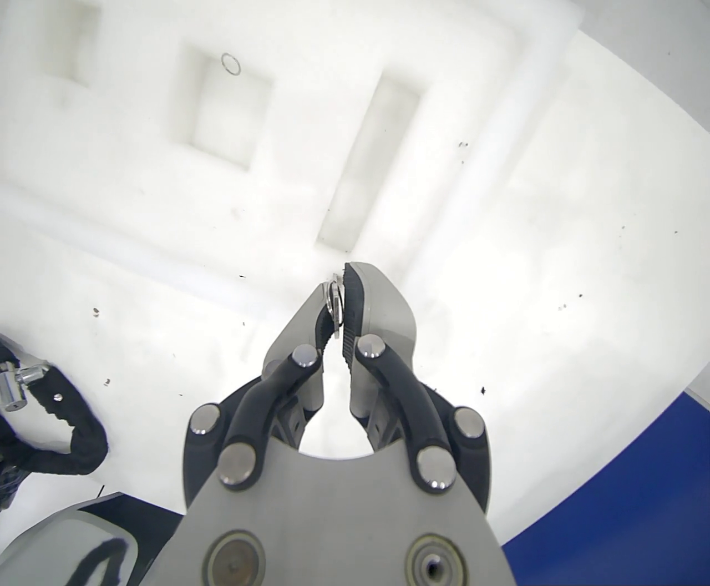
### As seen in the photo, which lies farther from the camera: the foam tray at (139, 183) or the spot at (149, 494)? Answer in a sentence.
Comparing the spot at (149, 494) and the foam tray at (139, 183), the more distant object is the spot at (149, 494).

### distance camera the spot at (510, 22)
Answer in a sentence.
The depth of the spot at (510, 22) is 12.2 cm.

### distance the foam tray at (139, 183) and the spot at (57, 186)
Answer in a sentence.
From the foam tray at (139, 183) to the spot at (57, 186) it is 7.0 cm.

### What's the distance from my viewpoint to the spot at (57, 186)? Answer in a sentence.
The spot at (57, 186) is at a depth of 17.0 cm.

### How far is the spot at (568, 155) to the spot at (149, 494)? Answer in a sentence.
As the crow flies, the spot at (568, 155) to the spot at (149, 494) is 57.1 cm.

